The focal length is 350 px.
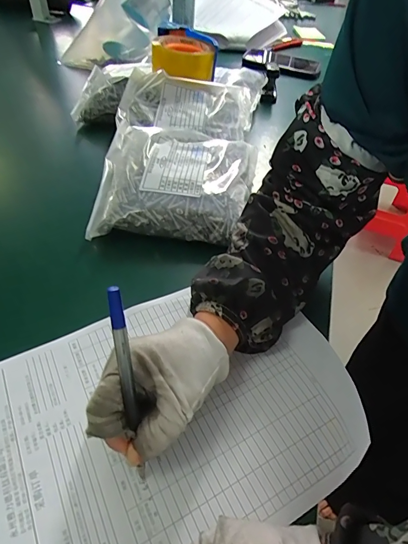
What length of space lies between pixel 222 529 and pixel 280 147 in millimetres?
284

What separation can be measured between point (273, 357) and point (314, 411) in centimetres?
5.3

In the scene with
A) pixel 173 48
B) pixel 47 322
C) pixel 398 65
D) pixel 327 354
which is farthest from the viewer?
pixel 47 322

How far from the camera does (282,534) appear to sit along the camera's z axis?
0.198m

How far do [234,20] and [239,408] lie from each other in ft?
3.146

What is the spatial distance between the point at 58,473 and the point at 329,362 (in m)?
0.237

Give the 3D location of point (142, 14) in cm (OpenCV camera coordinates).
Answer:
(-13.2, -55.2, 74.9)

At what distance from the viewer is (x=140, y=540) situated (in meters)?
0.221

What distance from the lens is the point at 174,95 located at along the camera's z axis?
20.07 inches

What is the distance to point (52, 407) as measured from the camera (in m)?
0.272

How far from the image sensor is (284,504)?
9.27 inches

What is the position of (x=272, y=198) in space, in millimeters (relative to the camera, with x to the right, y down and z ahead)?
(59, -63, 301)

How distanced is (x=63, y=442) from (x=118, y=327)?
0.405 ft

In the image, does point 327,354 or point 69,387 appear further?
point 327,354

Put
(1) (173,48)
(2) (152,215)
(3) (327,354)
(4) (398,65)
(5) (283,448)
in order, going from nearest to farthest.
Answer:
(4) (398,65), (5) (283,448), (3) (327,354), (2) (152,215), (1) (173,48)

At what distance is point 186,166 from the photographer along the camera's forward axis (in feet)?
1.360

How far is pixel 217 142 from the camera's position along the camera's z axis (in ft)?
1.503

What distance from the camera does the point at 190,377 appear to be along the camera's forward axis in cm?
23.2

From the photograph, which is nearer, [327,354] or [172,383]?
[172,383]

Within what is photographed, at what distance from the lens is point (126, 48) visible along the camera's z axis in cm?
70.7

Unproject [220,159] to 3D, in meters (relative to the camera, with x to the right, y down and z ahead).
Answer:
(0.021, -0.142, 0.442)

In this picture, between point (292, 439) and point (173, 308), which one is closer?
point (292, 439)

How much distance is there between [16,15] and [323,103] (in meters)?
0.881
